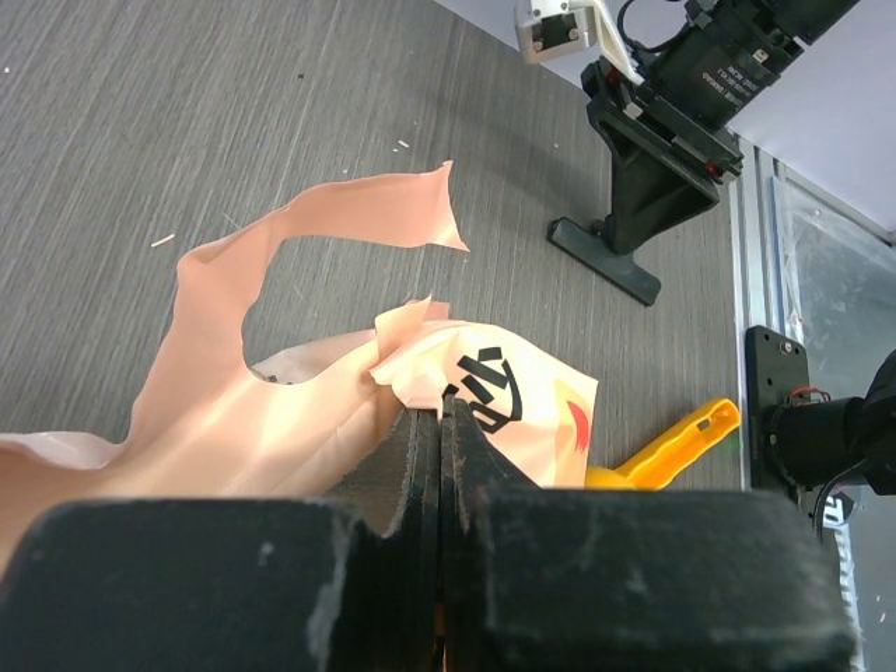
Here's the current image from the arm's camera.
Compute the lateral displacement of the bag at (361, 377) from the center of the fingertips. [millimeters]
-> left by 20 mm
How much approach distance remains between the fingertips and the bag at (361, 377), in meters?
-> 0.005 m
